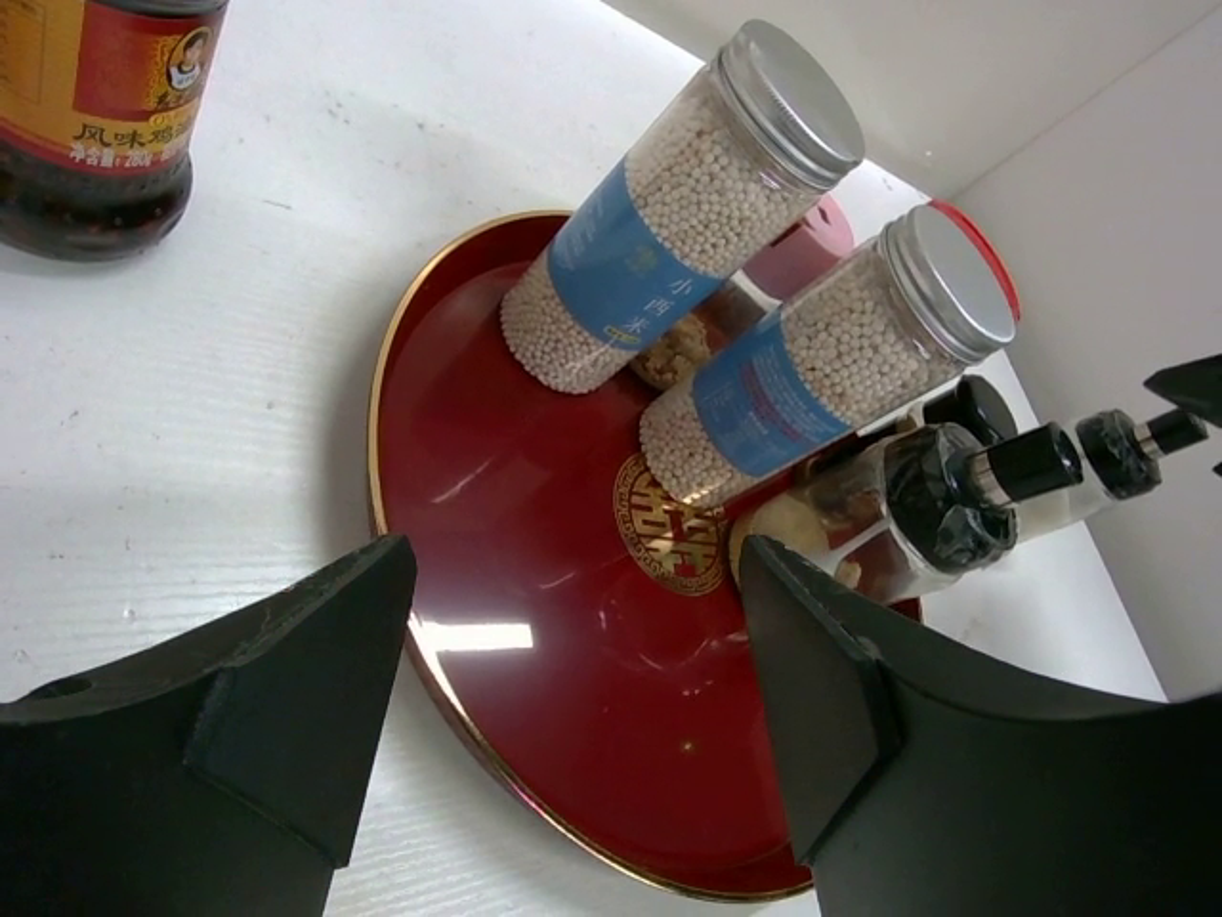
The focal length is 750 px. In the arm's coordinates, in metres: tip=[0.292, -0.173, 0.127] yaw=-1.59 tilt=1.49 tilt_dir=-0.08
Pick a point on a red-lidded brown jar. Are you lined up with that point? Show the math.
Red-lidded brown jar: at (104, 77)
Going straight down, the gripper lands at: (360, 690)
Offset right in the image ≈ -0.114 m
Offset up in the image ≈ 0.108 m
Image right, in the arm's axes = (cos(yaw), sin(yaw)) = (cos(-1.59), sin(-1.59)) = (-0.019, -1.000)
Image up, in the arm's axes = (-sin(yaw), cos(yaw)) = (1.000, -0.019)
Move = offset right × image right + offset up × image up = -0.114 × (-0.019, -1.000) + 0.108 × (1.000, -0.019) = (0.110, 0.112) m
Target = tip + move = (0.292, -0.173) + (0.110, 0.112) = (0.402, -0.061) m
Length of the move = √(0.110² + 0.112²) = 0.157 m
Lined up (within 0.02 m)? 0.157 ≥ 0.02, so no
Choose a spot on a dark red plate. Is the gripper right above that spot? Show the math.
Dark red plate: at (579, 639)
Going straight down, the gripper lands at: (360, 690)
Offset right in the image ≈ 0.078 m
Offset up in the image ≈ 0.034 m
Image right, in the arm's axes = (cos(yaw), sin(yaw)) = (cos(-1.59), sin(-1.59)) = (-0.019, -1.000)
Image up, in the arm's axes = (-sin(yaw), cos(yaw)) = (1.000, -0.019)
Move = offset right × image right + offset up × image up = 0.078 × (-0.019, -1.000) + 0.034 × (1.000, -0.019) = (0.033, -0.079) m
Target = tip + move = (0.292, -0.173) + (0.033, -0.079) = (0.325, -0.252) m
Length of the move = √(0.033² + (-0.079)²) = 0.086 m
Lined up (within 0.02 m)? 0.086 ≥ 0.02, so no
